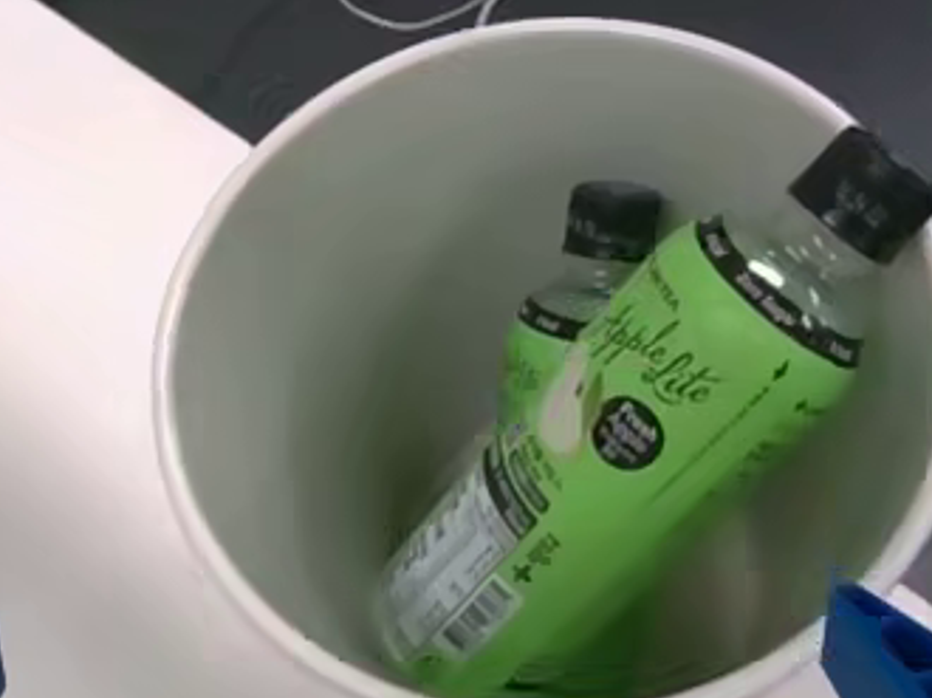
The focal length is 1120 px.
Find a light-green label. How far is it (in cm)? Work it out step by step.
Pixel: (696, 377)
Edge pixels: (534, 411), (671, 549)
Span in the image = √((671 - 534)² + (549 - 411)²) = 194 px
Physical span ≈ 5.2 cm
Distance = focal length × physical span / span in the image = 1120 × 5.2 / 194 = 30.0 cm
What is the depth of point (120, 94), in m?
0.670
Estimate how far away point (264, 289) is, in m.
0.345
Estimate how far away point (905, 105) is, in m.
1.437
